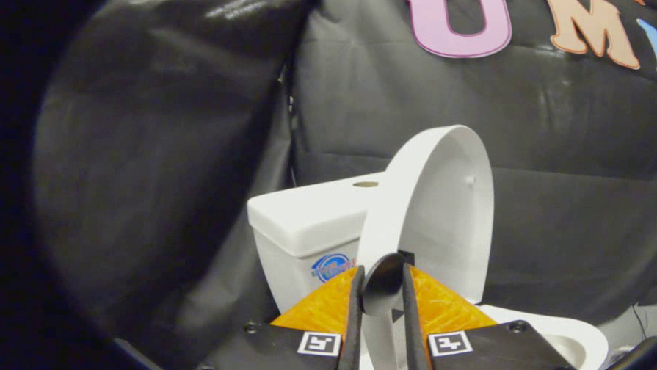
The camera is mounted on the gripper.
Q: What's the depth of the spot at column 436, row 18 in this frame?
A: 44.4 centimetres
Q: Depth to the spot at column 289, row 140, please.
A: 69.3 centimetres
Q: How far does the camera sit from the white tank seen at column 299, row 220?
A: 22.0 centimetres
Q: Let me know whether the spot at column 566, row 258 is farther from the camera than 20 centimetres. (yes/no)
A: yes
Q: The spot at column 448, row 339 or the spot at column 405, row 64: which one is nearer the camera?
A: the spot at column 448, row 339
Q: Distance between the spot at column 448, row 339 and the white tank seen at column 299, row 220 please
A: 17.6 centimetres
